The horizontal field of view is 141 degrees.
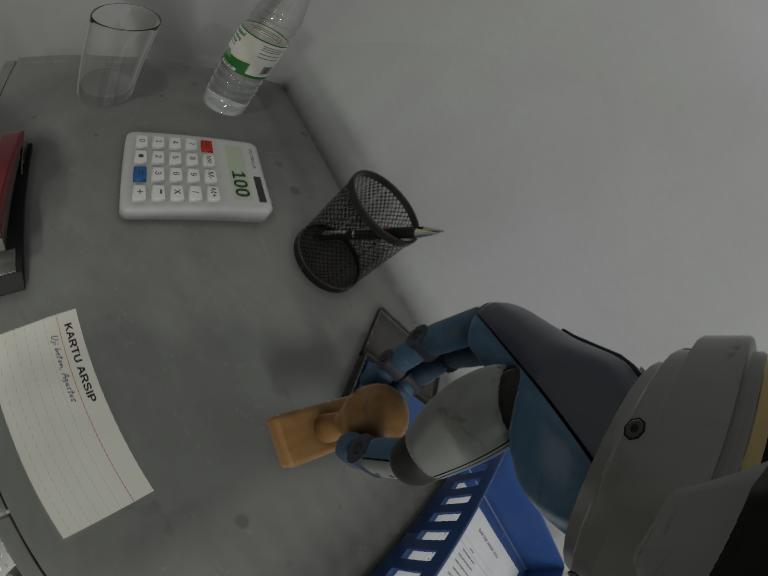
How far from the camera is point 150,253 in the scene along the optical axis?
19.3 centimetres

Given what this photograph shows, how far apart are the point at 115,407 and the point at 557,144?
16.33 inches

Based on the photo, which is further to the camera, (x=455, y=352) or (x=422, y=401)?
(x=422, y=401)

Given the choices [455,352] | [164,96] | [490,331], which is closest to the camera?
[490,331]

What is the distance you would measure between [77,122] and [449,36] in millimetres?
410

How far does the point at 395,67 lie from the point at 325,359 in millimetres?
352

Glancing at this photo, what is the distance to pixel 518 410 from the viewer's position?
6.4 centimetres

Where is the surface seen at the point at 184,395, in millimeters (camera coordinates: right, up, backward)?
(-133, -72, -171)

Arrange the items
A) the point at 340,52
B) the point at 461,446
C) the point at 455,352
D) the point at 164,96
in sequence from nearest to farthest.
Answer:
the point at 461,446 < the point at 455,352 < the point at 164,96 < the point at 340,52

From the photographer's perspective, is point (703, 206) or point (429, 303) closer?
point (703, 206)

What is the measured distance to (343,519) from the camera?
201 millimetres

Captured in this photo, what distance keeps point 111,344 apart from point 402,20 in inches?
18.17

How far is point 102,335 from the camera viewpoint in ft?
0.473

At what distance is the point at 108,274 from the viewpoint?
0.161m

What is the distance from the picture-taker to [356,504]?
8.49 inches

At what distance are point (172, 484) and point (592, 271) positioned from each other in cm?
38.2

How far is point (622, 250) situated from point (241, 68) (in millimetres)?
438

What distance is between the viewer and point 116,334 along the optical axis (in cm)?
15.2

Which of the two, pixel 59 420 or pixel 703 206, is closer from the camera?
pixel 59 420

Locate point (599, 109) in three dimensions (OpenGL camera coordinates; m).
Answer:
(0.207, 0.172, -0.216)

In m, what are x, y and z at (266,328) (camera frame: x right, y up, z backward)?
(-0.096, -0.033, -0.243)

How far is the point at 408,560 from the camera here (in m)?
0.184

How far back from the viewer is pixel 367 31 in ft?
1.094
